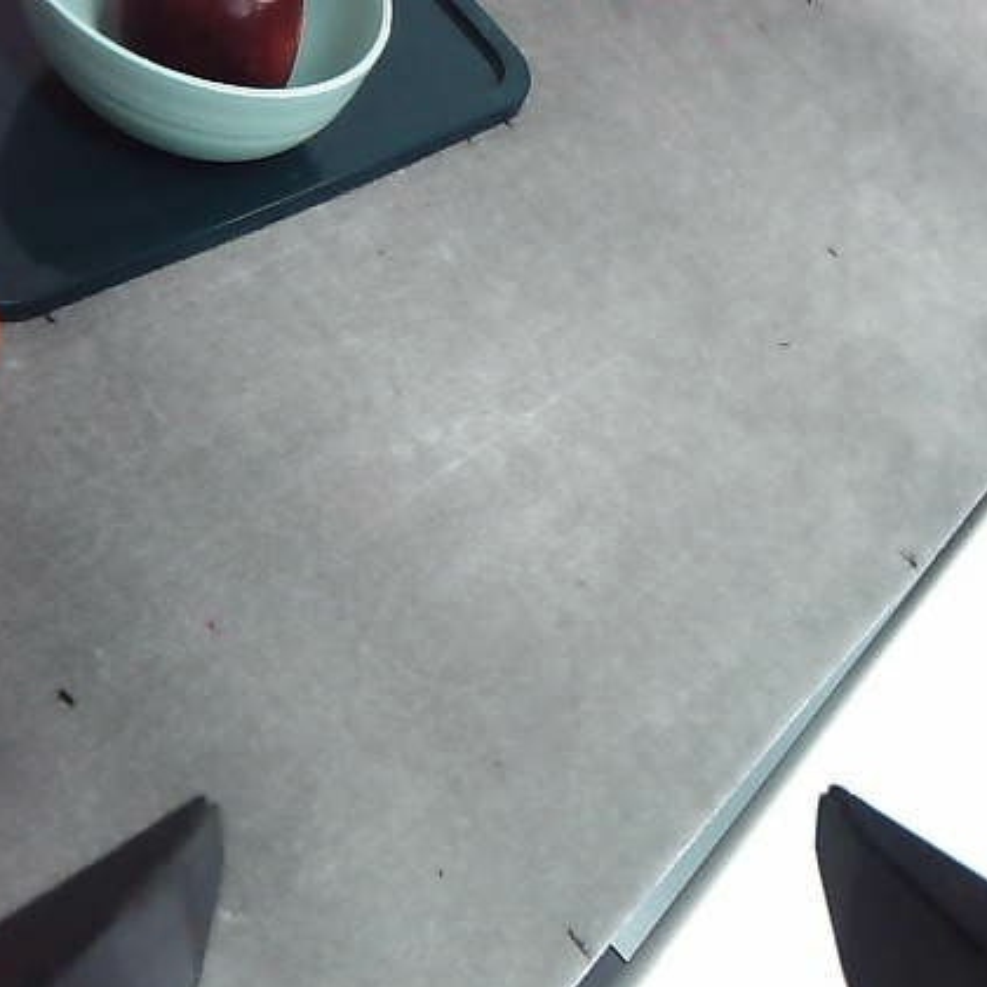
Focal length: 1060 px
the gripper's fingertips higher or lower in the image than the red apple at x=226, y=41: lower
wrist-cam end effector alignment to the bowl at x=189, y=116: left 10.4 centimetres, up 8.5 centimetres
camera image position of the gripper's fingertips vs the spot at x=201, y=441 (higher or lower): lower
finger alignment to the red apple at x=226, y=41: left 9.6 centimetres, up 10.8 centimetres
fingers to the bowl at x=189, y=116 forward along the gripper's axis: 25.2 centimetres
